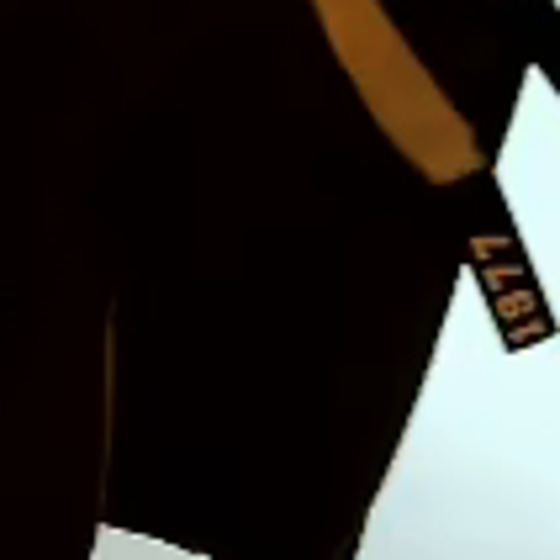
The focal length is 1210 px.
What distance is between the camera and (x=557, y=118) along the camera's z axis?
289 mm

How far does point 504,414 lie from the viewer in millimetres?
296

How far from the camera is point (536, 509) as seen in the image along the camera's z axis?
0.295 metres

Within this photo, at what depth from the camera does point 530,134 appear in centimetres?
29.1

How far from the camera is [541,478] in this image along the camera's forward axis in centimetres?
29.4

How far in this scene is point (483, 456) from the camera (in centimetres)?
29.8

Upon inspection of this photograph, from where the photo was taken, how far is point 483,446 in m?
0.298

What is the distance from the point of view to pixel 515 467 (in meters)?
0.296
